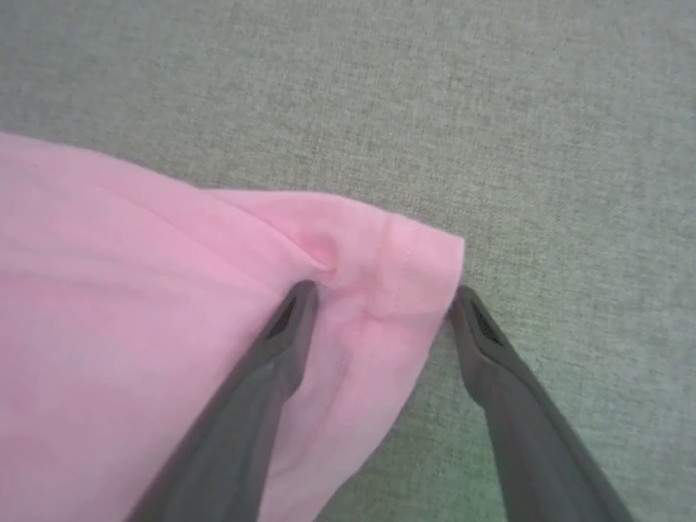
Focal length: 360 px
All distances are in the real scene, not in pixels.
The distance separating the spot at <626, 192> and the spot at <56, 80> is roughly 18.0 centimeters.
The distance from the camera to the spot at <299, 267> is 10.1 centimeters.
The photo places the spot at <407, 77> at a depth of 11.0 centimeters.
